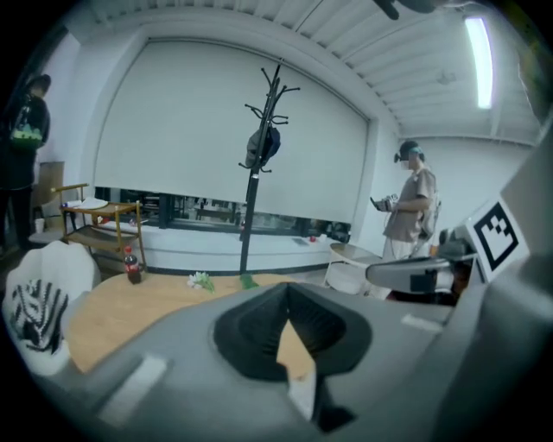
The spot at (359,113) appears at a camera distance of 1.58m.
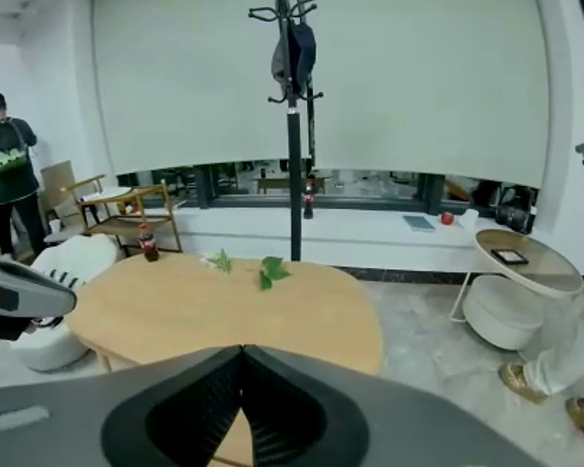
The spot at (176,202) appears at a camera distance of 1.62m.
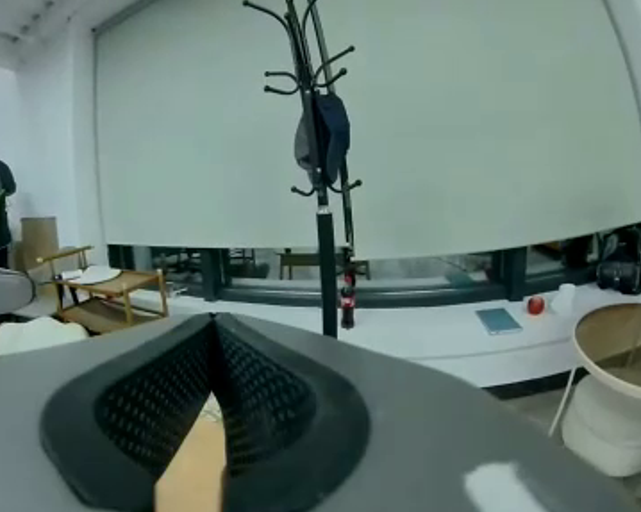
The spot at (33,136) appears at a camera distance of 1.19m.
